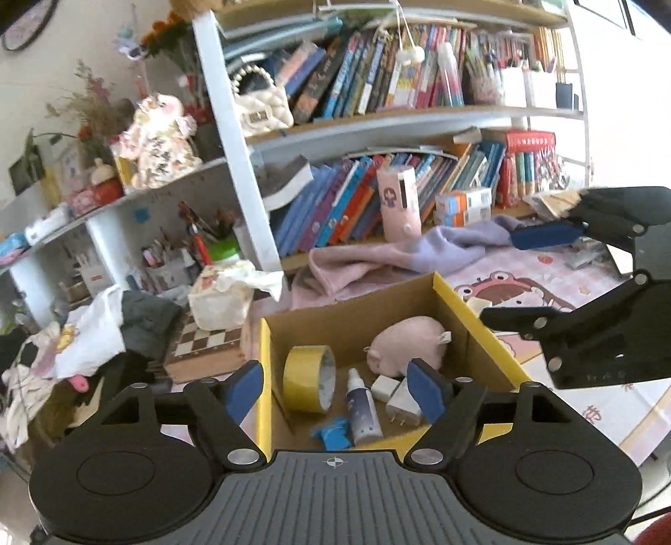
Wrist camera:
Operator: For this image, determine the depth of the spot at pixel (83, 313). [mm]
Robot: Looks like 516 mm.
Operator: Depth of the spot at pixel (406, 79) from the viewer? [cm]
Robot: Looks like 56.7 cm.
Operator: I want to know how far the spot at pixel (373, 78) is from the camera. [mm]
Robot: 562 mm.
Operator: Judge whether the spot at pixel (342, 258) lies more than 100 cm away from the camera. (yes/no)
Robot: No
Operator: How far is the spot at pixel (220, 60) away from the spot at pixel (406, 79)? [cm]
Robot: Around 39.4 cm.
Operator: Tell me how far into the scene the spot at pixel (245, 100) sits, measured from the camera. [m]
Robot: Somewhere near 0.485 m.
